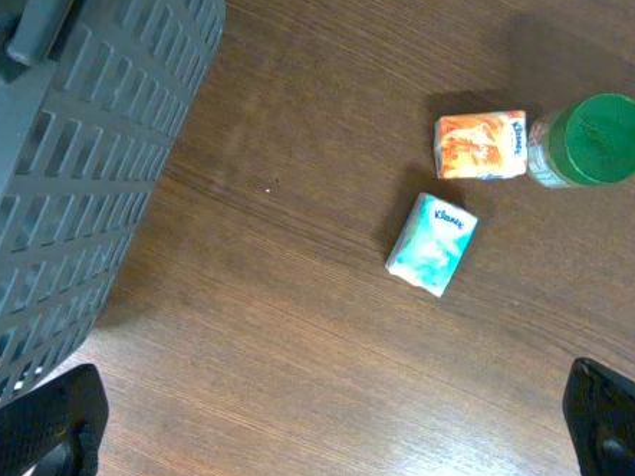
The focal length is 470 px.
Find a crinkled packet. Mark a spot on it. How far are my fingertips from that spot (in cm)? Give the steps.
Where the fingertips would meet: pixel (334, 387), depth ~ 9.5 cm
Crinkled packet: pixel (428, 250), depth ~ 39.2 cm
Ahead = object depth - fingertip depth = 39.2 - 9.5 = 29.7 cm
Right of the fingertips ~ 7.6 cm
Down from the fingertips ~ -1.0 cm
Distance = sqrt(ahead**2 + right**2 + down**2) = sqrt(29.7**2 + 7.6**2 + (-1.0)**2) = 30.7 cm
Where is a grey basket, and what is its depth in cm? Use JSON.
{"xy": [3, 252], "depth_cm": 19.6}
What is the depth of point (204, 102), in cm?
41.2
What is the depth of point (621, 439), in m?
0.075
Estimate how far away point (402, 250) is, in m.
0.393
